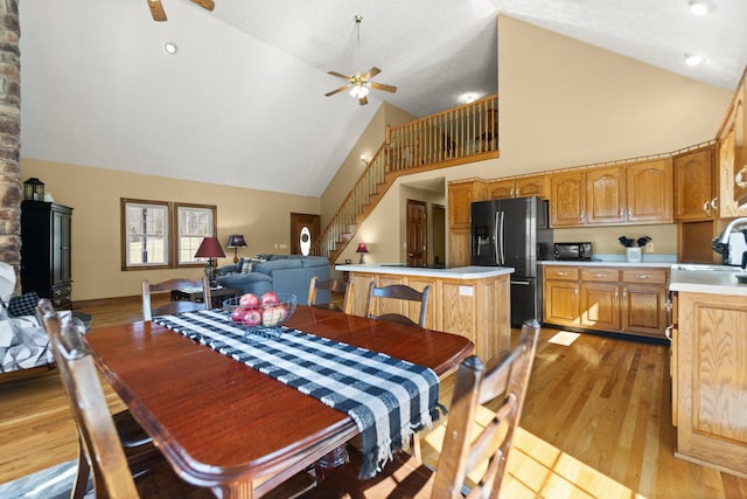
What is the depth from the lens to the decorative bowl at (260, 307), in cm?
137.2
